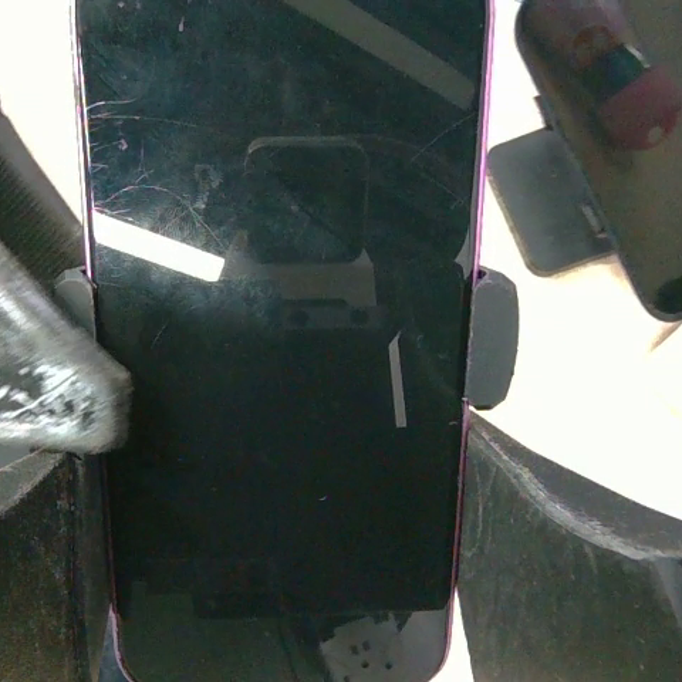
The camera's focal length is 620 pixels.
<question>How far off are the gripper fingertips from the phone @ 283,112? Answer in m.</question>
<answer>approx. 0.072 meters</answer>
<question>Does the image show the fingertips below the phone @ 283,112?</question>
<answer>yes</answer>
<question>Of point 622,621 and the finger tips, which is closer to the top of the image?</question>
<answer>the finger tips</answer>
